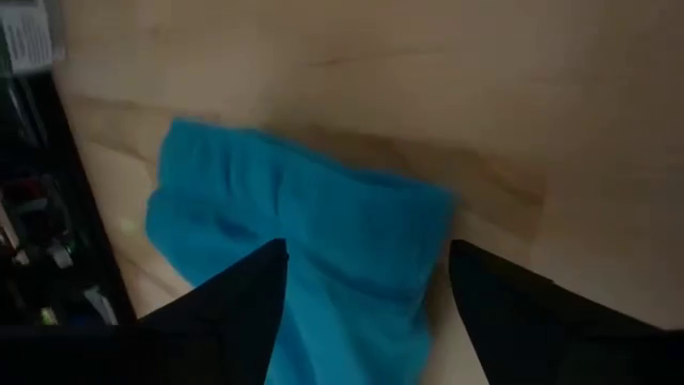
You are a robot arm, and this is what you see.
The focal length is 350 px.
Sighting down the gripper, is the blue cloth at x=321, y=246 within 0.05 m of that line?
Yes
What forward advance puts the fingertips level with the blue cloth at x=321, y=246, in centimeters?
About 2.8 cm.
